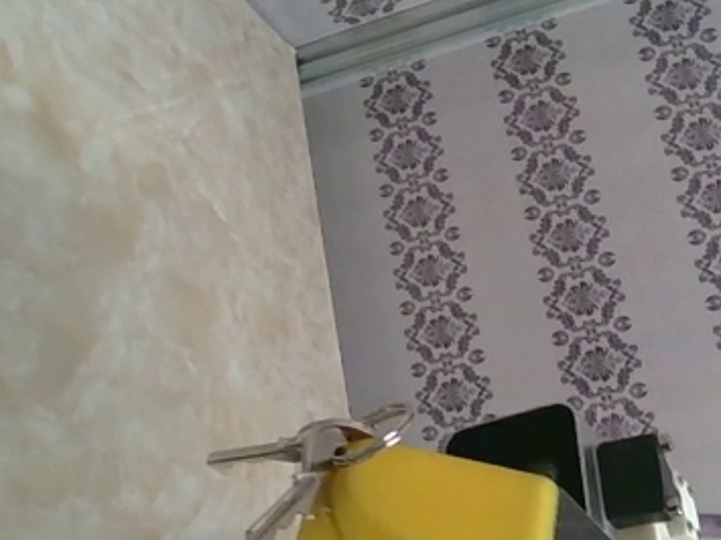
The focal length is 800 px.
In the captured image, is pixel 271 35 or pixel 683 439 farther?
pixel 271 35

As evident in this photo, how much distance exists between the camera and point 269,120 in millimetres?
656

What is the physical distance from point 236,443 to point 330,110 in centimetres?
43.9

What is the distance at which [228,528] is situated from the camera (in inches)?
17.36

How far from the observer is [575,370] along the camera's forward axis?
682 mm

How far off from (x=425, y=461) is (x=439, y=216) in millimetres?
636

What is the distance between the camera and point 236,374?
497 millimetres

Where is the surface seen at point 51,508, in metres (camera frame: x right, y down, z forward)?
(-0.123, 0.095, 0.323)

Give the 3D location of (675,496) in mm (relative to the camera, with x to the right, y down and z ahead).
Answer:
(83, 59, 201)

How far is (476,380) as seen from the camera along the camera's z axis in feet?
2.33

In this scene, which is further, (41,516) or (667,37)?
(667,37)

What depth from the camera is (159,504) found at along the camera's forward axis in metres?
0.39

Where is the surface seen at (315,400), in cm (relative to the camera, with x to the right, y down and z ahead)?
(-3.3, 9.9, 60.2)

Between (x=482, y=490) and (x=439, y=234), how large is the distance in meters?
0.63

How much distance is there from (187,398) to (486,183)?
16.04 inches

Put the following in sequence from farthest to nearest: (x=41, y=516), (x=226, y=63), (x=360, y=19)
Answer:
1. (x=360, y=19)
2. (x=226, y=63)
3. (x=41, y=516)

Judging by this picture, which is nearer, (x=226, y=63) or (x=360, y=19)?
(x=226, y=63)

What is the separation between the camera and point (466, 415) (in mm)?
706

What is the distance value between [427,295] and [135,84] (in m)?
0.36

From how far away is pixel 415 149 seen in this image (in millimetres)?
784

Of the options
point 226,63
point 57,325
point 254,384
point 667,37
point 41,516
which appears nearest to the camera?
point 41,516

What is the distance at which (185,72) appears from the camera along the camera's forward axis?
538mm

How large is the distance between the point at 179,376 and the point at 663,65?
52.6 cm
